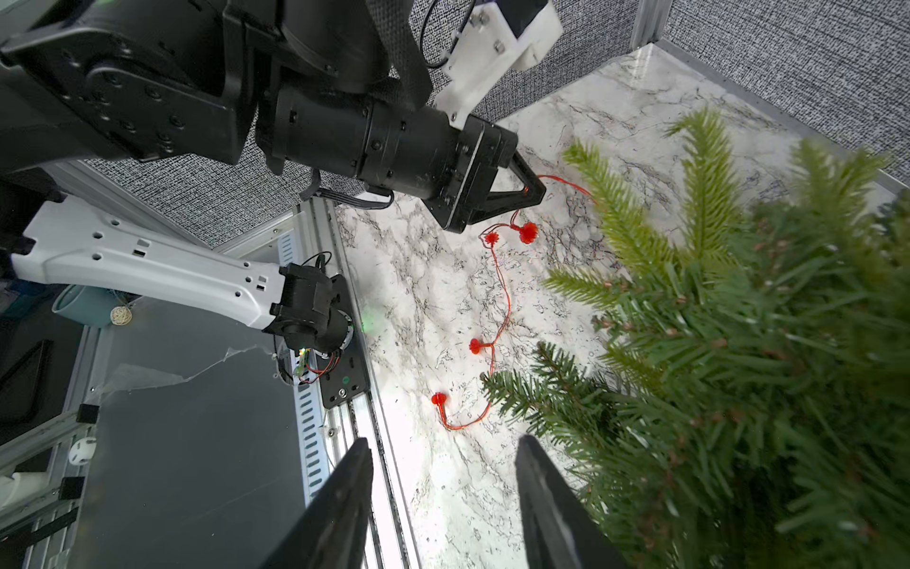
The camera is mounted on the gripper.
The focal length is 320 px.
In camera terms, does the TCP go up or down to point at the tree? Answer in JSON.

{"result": "up"}

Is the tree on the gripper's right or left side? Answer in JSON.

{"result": "right"}

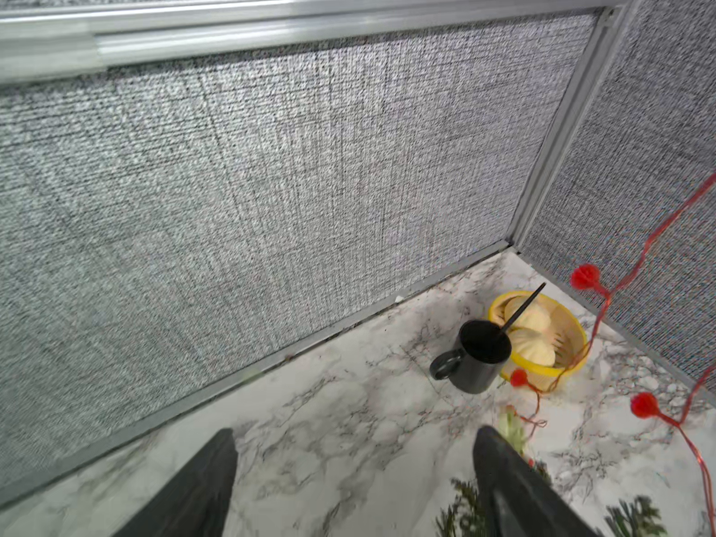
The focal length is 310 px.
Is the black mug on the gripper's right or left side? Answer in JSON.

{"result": "right"}

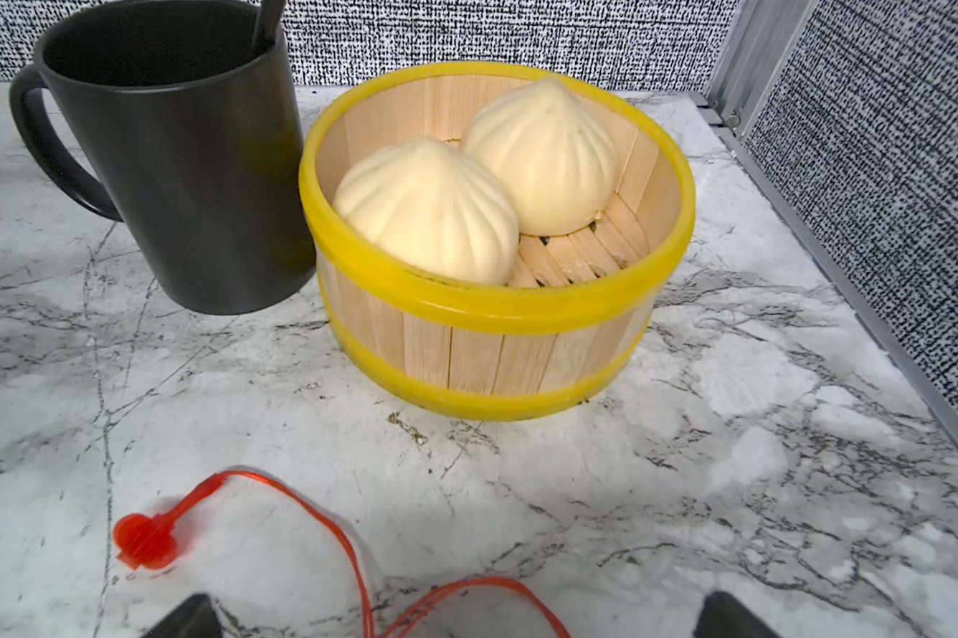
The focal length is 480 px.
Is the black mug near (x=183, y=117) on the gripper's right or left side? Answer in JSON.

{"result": "left"}

